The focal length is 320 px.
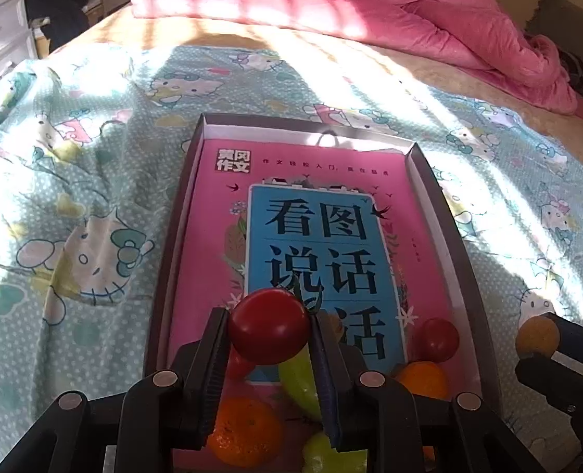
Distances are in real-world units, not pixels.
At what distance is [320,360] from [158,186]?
21.9cm

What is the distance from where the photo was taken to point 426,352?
0.19 meters

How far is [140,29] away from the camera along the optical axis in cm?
51.4

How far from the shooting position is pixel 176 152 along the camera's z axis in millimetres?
280

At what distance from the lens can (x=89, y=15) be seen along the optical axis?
1125 mm

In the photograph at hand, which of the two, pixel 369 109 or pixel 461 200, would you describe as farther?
pixel 369 109

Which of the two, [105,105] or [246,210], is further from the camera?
[105,105]

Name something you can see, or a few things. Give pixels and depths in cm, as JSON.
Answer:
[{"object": "shallow dark-rimmed tray", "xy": [437, 212], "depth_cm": 26.9}, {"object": "red tomato", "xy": [269, 333], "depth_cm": 10.1}]

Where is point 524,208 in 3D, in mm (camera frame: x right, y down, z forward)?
(314, -37, 347)

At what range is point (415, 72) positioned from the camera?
54.0 cm

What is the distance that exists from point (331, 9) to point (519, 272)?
654mm

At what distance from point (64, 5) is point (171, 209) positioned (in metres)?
1.56

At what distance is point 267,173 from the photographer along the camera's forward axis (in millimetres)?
281

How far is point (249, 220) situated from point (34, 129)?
0.850ft

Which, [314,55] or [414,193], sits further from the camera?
[314,55]

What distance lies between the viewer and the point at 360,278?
232 mm

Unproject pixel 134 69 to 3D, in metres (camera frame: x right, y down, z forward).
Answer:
(-0.226, -0.244, 0.381)

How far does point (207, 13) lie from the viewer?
578 mm
